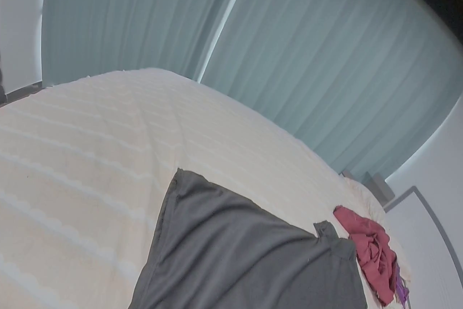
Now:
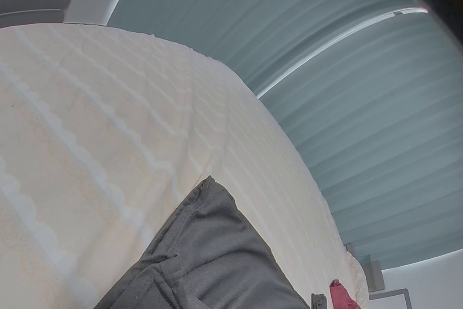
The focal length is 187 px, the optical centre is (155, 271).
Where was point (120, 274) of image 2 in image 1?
[144, 250]
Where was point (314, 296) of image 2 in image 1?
[316, 224]
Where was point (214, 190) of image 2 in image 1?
[185, 176]
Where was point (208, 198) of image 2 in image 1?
[183, 183]
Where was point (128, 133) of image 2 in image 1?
[111, 164]
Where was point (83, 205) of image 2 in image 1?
[105, 219]
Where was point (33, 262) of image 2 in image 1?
[88, 260]
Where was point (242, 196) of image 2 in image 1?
[212, 171]
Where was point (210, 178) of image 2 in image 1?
[179, 169]
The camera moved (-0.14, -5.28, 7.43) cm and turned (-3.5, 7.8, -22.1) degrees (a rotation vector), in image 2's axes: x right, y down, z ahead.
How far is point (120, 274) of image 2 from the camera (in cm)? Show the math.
Match in image 1: (144, 250)
Lens distortion: small
Corrected for the turn = (144, 250) rotated by (3.5, -7.8, 22.1) degrees = (130, 231)
Shift in y = 231 - 274 = -43 px
Pixels from centre = 231 - 271 = -40 px
Depth = (focal length · move down - pixels from centre · move ahead) / shift = (187 · (-5.28) - (-40) · 7.43) / (-43) = (-987.36 - (-297.2)) / (-43) = -690.16 / (-43) = 16.1 cm
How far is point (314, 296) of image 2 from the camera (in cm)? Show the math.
Match in image 1: (316, 224)
Lens distortion: too large to triangulate
Depth ≈ 38.5 cm
